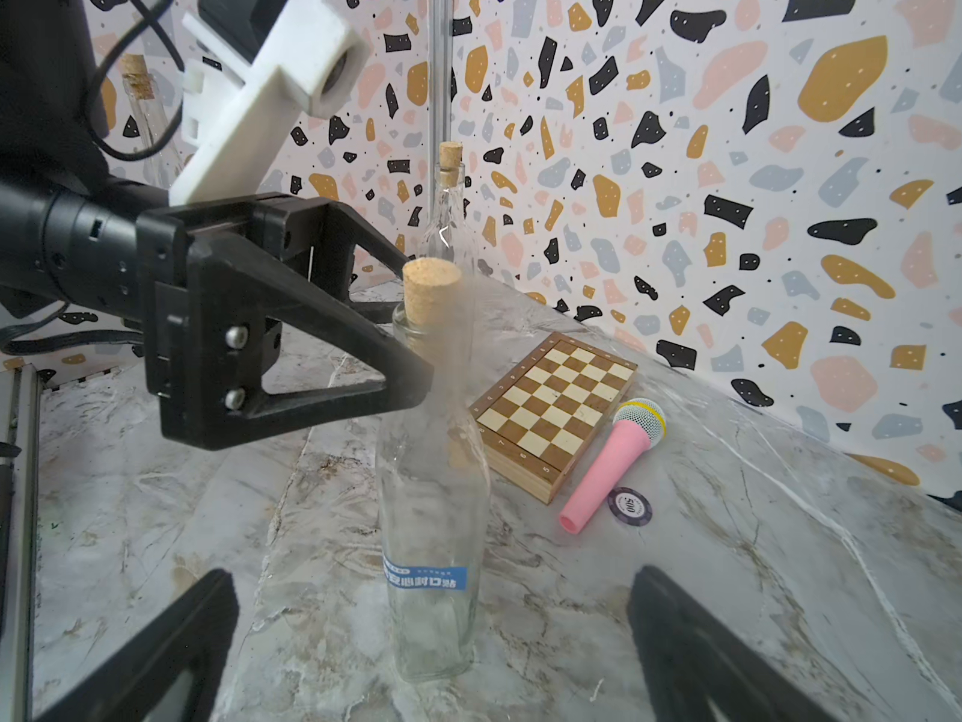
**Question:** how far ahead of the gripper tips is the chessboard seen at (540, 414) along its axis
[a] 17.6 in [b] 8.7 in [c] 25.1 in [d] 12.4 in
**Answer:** d

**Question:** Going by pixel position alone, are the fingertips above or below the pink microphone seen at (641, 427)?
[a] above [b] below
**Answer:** b

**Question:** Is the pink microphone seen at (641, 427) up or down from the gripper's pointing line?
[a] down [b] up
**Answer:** a

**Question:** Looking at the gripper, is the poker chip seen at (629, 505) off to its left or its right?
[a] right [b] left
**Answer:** a

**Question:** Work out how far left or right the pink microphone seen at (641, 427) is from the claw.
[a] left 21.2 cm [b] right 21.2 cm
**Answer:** b

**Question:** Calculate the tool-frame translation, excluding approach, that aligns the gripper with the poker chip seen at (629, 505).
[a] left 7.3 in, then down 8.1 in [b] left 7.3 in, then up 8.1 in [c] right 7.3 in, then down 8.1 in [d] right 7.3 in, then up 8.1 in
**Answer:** c

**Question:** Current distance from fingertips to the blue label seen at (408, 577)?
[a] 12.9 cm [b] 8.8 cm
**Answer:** a

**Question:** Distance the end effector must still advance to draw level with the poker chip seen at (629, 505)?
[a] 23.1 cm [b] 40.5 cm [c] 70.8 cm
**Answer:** a

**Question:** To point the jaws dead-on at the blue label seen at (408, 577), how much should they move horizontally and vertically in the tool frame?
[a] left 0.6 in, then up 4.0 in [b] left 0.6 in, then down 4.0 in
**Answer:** b

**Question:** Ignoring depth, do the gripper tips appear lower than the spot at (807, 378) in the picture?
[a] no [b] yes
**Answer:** b

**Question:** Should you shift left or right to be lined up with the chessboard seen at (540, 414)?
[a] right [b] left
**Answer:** a

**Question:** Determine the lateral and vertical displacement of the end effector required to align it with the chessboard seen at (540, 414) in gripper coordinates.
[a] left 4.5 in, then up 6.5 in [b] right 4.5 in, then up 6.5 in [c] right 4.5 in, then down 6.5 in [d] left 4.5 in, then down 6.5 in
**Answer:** c

